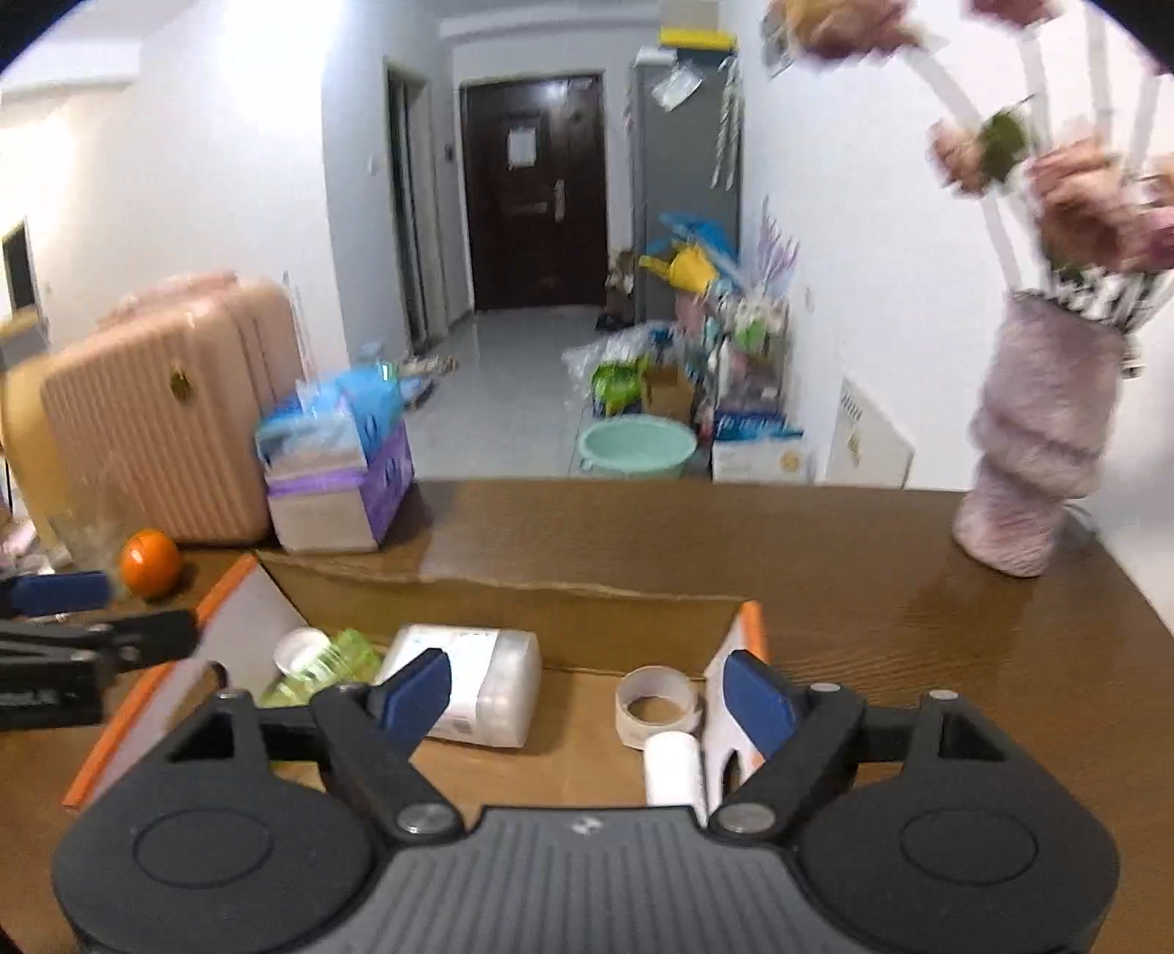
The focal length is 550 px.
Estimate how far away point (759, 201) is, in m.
2.006
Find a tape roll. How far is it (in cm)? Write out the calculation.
Location: (666, 684)
Opposite edges: (615, 718), (696, 689)
Size in pixels = sqrt((696 - 615)^2 + (718 - 689)^2) = 86 px
Actual size ≈ 4.8 cm
Depth = focal length * actual size / size in pixels = 550 * 4.8 / 86 = 30.7 cm
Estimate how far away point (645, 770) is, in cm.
26.3
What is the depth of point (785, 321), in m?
1.741
